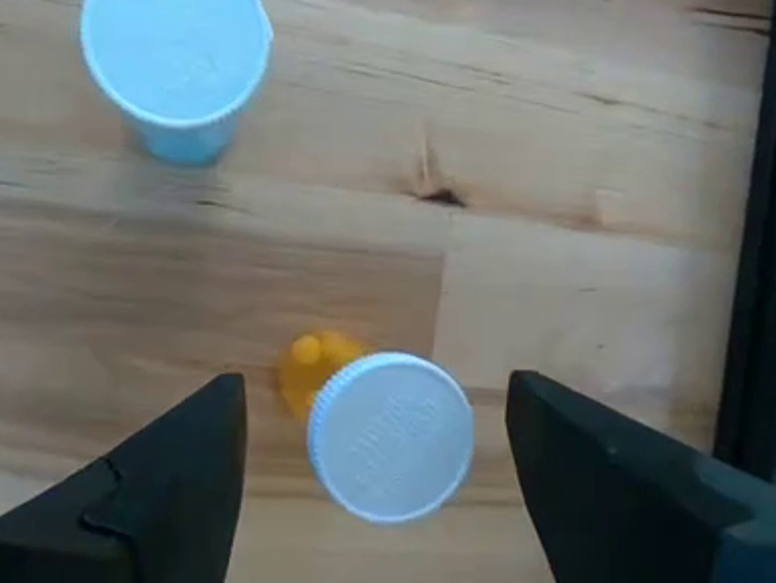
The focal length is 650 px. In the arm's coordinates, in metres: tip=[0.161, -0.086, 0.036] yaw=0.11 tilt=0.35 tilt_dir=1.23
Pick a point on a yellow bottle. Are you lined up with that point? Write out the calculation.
Yellow bottle: at (320, 354)
Spot straight below the gripper: (390, 395)
Error right in the picture: about -0.004 m
Error up in the picture: about -0.001 m
Picture right, in the arm's axes = (cos(yaw), sin(yaw)) = (cos(0.11), sin(0.11)) = (0.994, 0.110)
Picture up, in the arm's axes = (-sin(yaw), cos(yaw)) = (-0.110, 0.994)
Move = error right * picture right + error up * picture up = -0.004 * (0.994, 0.110) + (-0.001) * (-0.110, 0.994) = (-0.004, -0.001) m
New position = tip + move = (0.161, -0.086) + (-0.004, -0.001) = (0.157, -0.087) m
Length of the move = sqrt((-0.004)^2 + (-0.001)^2) = 0.004 m
Lined up (within 0.02 m)? 0.004 < 0.02, so yes
